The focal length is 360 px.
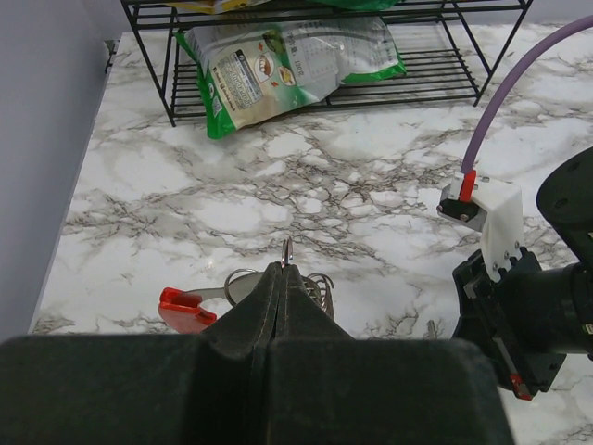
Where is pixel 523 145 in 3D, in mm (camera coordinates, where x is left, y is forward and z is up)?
(-298, 479, 109)

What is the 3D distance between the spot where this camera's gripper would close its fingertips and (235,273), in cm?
25.5

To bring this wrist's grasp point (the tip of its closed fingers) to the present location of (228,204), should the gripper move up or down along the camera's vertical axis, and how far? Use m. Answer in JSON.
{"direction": "up", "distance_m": 0.046}

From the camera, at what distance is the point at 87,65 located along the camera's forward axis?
54.2 cm

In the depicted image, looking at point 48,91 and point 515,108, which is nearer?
point 48,91

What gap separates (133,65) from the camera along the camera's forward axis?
0.553 meters

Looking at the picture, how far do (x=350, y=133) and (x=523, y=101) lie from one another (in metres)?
0.261

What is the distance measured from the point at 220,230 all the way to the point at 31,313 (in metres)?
0.223

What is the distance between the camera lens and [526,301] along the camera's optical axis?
9.52 inches

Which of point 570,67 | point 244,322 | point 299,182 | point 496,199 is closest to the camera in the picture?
point 244,322

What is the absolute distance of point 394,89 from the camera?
525 millimetres

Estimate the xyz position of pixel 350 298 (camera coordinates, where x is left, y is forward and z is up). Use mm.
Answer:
(-54, 381, -76)

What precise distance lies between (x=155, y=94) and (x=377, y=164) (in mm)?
334

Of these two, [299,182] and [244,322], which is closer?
[244,322]

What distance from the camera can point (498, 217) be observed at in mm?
246

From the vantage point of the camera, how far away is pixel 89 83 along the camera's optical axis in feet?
1.781

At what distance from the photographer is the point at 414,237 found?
0.414 m

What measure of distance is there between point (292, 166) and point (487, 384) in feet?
1.446

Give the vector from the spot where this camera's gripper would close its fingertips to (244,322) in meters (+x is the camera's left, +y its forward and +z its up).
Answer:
(0.007, -0.062, -0.004)

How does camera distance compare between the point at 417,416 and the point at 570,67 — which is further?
the point at 570,67

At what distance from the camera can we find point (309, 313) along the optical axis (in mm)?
92

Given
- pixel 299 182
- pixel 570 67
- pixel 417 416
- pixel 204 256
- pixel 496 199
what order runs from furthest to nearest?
pixel 570 67 → pixel 299 182 → pixel 204 256 → pixel 496 199 → pixel 417 416

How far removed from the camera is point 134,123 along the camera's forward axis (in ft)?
1.630

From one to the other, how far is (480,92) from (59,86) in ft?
1.859

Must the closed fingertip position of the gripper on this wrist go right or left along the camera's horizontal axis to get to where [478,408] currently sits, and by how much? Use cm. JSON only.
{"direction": "right", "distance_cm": 2.1}

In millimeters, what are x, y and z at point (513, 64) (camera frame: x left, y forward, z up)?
(-332, 554, 251)

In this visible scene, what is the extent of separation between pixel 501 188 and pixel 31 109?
503 mm
